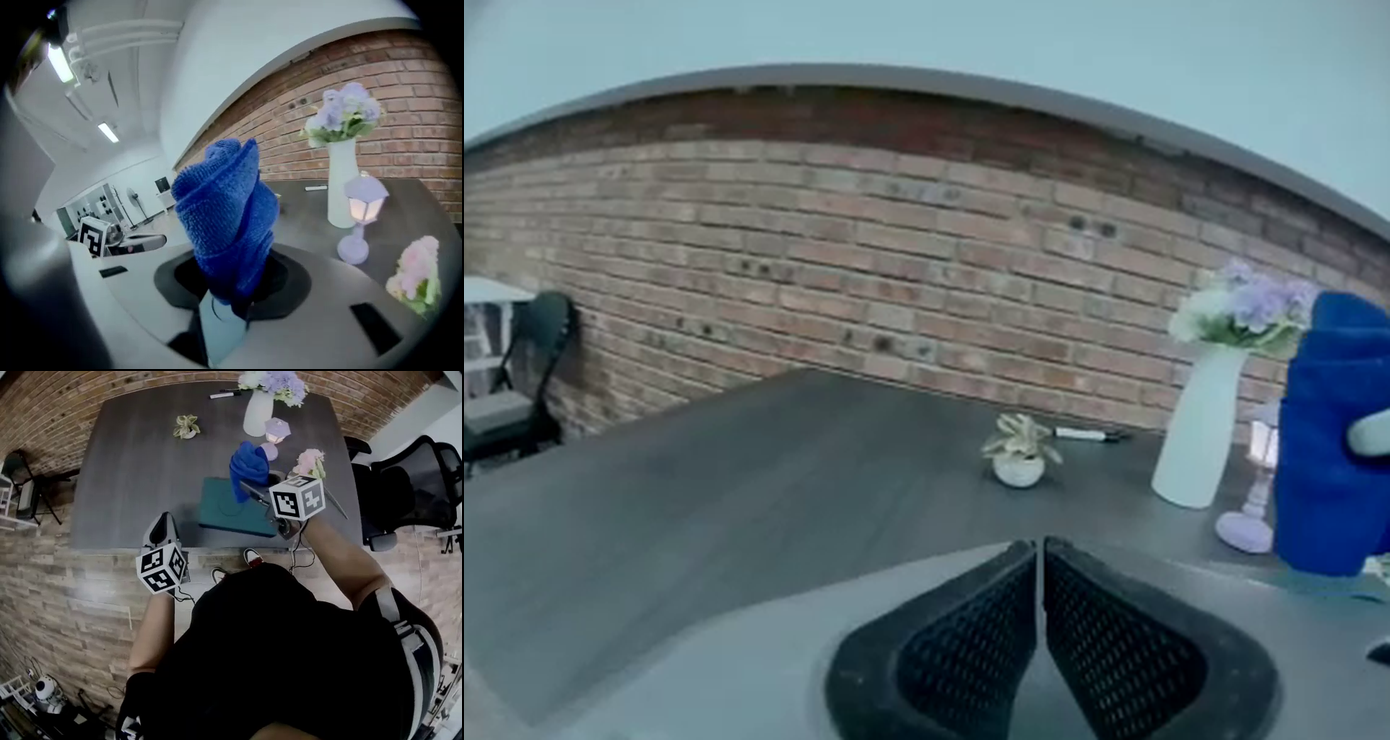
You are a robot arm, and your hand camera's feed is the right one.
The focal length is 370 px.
Please tell me the depth of the cloth at pixel (1335, 444) as seen from the camera. I need it in centimetres. About 12.5 centimeters.
Quick one: depth of the spot at (987, 44) in centimetres? 58.1 centimeters.
The spot at (1364, 407) nearer to the lens than the spot at (1283, 432)? (yes/no) yes
What depth would a depth sensor at the camera report for the spot at (1138, 337) in centimetres? About 72.8 centimeters from the camera.
